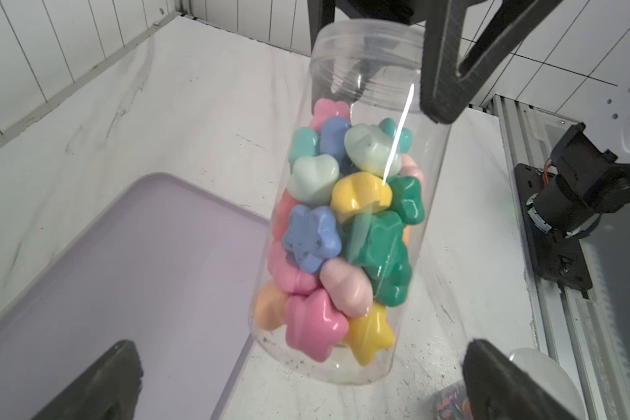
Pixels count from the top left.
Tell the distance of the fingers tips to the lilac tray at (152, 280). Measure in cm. about 29.6 centimetres
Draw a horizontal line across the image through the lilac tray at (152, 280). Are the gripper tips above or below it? below
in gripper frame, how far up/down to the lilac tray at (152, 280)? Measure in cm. down 16.5 centimetres
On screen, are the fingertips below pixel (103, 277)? yes
